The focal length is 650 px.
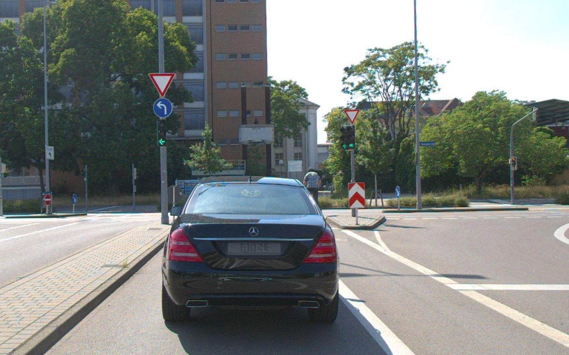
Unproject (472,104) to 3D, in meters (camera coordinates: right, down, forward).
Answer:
(14.90, -5.56, 52.32)

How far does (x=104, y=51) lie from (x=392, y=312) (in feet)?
179

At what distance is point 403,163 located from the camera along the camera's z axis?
6912cm

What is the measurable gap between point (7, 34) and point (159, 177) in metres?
19.2

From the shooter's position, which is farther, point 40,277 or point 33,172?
point 33,172

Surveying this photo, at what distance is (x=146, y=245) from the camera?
13534mm

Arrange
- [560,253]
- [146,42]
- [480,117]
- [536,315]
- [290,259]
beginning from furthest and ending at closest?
[146,42] → [480,117] → [560,253] → [536,315] → [290,259]

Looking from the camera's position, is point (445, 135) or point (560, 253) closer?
point (560, 253)

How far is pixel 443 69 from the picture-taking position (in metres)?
79.1

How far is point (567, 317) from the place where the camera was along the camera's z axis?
7.41 metres

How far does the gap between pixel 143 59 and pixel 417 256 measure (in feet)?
159

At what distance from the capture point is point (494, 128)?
164ft

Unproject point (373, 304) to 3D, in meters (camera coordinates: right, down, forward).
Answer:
(1.09, 1.49, 8.05)

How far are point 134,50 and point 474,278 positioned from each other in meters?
51.7

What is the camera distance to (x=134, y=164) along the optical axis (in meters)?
59.1

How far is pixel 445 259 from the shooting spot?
41.5ft

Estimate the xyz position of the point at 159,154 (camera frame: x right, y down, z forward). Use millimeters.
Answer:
(-11719, -2100, 59955)

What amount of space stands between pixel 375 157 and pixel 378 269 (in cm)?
3497

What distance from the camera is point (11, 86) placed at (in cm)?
5570

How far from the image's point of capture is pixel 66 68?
2156 inches

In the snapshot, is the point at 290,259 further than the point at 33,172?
No

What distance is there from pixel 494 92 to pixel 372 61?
2092cm

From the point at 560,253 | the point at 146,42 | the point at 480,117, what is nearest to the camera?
the point at 560,253
